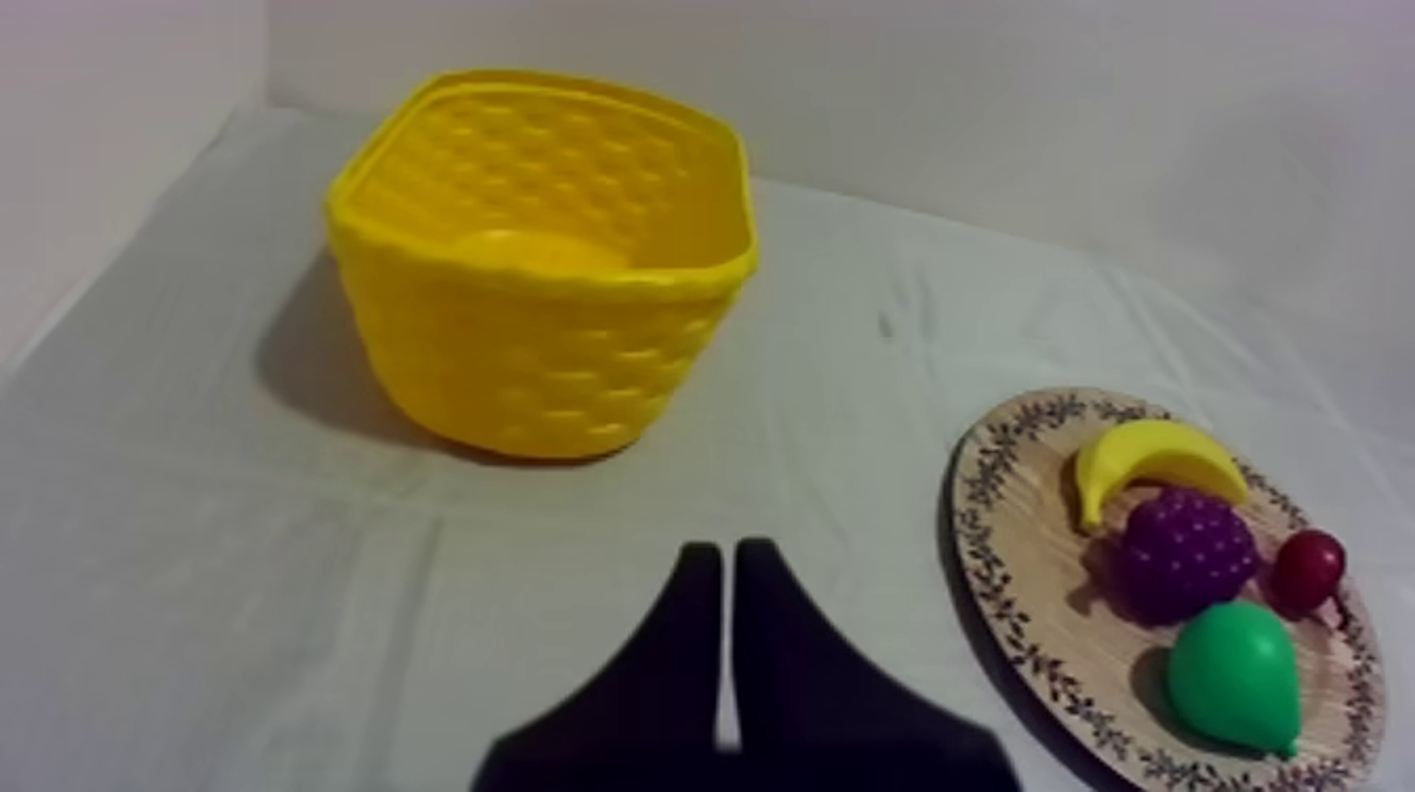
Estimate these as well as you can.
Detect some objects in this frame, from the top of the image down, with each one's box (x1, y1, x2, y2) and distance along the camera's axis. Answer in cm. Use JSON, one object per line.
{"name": "yellow plastic basket", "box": [326, 72, 756, 459], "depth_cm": 50.0}
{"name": "round patterned plate", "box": [950, 388, 1386, 792], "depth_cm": 38.1}
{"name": "yellow toy banana", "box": [1076, 419, 1249, 531], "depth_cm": 44.8}
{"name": "purple toy grapes", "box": [1116, 489, 1259, 623], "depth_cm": 35.9}
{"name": "red toy cherry", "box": [1272, 529, 1346, 613], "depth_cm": 38.6}
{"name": "green toy fruit", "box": [1167, 602, 1301, 756], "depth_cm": 30.1}

